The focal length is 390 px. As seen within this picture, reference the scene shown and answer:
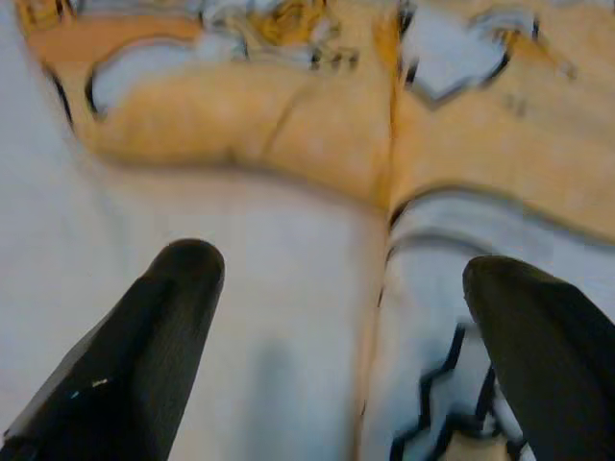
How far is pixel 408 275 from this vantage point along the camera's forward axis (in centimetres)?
20.6

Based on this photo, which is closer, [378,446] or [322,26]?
[378,446]

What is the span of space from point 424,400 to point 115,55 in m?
0.38

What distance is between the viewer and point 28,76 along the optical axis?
13.90 inches

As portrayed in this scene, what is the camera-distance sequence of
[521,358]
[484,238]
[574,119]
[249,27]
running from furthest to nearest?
[249,27], [574,119], [484,238], [521,358]

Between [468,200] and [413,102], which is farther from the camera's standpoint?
[413,102]

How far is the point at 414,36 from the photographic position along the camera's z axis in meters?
0.30

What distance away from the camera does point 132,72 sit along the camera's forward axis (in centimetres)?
33.9

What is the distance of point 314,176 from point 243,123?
0.06 metres

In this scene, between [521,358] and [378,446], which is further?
[378,446]

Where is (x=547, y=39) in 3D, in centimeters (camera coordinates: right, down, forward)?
(24.2, -19.6, 39.8)

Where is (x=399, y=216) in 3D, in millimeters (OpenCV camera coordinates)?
(52, -9, 231)

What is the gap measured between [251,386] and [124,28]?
1.228ft

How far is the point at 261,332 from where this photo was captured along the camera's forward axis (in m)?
0.21

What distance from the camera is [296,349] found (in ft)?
0.68

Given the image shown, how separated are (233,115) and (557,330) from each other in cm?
22.5

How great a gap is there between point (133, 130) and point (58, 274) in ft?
0.36

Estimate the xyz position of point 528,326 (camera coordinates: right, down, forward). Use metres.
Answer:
(0.042, 0.018, 0.075)

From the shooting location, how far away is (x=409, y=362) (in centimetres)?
18.4

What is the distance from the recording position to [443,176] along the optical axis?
227 millimetres

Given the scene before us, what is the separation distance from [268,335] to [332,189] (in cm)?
10.5

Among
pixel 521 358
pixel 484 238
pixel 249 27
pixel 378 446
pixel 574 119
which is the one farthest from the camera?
pixel 249 27

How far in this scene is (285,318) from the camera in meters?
0.22
